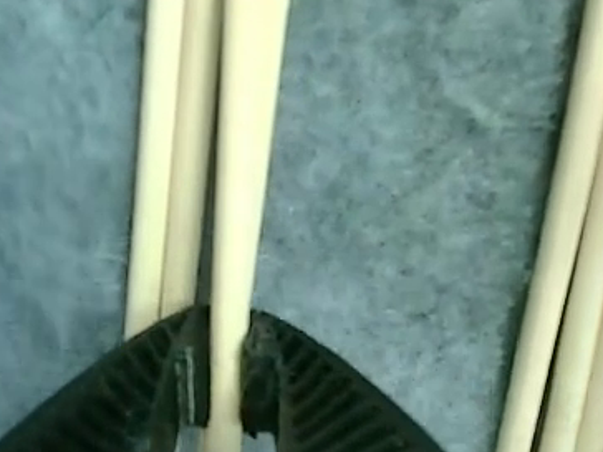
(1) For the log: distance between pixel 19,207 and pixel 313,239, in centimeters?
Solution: 5.0
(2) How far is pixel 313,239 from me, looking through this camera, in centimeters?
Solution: 12.6
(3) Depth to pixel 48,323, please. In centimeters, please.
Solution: 13.2
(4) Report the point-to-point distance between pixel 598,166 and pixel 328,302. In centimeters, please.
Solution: 4.9
